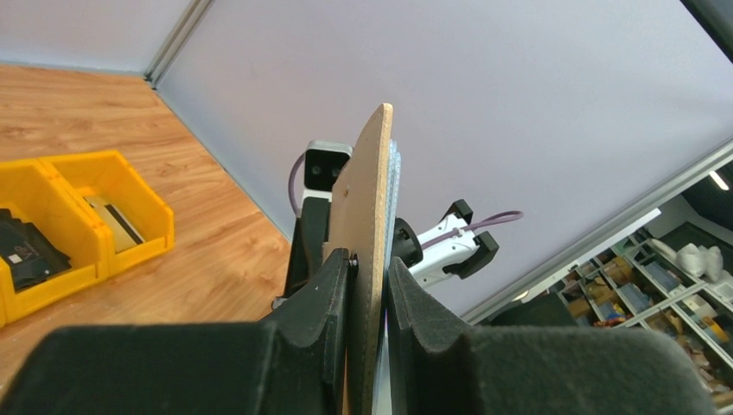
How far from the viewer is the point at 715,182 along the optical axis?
492.9 centimetres

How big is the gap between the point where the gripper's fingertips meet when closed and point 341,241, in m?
0.027

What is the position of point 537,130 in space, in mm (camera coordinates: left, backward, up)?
(-355, -804, 176)

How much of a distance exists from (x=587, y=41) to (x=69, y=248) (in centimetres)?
95.4

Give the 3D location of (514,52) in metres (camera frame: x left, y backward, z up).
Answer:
(-0.295, -0.773, 0.332)

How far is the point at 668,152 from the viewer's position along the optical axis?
0.754 meters

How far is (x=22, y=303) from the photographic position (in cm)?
41.4

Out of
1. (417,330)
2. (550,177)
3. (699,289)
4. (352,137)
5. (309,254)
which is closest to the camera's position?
(417,330)

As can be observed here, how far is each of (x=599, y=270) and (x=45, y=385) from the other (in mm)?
7091

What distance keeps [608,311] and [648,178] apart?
554.9cm

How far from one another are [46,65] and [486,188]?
938mm

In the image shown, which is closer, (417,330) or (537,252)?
(417,330)

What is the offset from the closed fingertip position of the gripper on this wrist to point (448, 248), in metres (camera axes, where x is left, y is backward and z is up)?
(-0.104, -0.363, -0.032)

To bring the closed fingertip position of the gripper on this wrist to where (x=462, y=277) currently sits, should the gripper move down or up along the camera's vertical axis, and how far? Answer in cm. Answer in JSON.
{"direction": "down", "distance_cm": 8.7}

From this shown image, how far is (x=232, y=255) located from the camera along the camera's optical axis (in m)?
0.759

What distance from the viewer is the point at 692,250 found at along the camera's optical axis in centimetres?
477.9

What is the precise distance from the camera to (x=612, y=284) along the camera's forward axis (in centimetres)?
561.6

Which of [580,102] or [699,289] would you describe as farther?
[699,289]

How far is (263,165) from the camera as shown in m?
0.985

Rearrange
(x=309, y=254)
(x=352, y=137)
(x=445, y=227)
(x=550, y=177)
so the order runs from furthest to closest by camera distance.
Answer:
(x=352, y=137) → (x=550, y=177) → (x=445, y=227) → (x=309, y=254)

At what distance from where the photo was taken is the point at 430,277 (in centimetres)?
59.4

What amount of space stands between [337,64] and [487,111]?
35.9 cm

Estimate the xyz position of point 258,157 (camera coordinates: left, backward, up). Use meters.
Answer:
(0.304, -0.984, 0.141)

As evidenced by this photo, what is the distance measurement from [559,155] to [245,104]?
2.493 feet

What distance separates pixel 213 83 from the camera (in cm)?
95.6

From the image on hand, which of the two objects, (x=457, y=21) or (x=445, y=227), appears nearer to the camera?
(x=445, y=227)

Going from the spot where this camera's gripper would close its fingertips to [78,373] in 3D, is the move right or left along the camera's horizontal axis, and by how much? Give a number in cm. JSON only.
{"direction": "left", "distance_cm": 2.4}
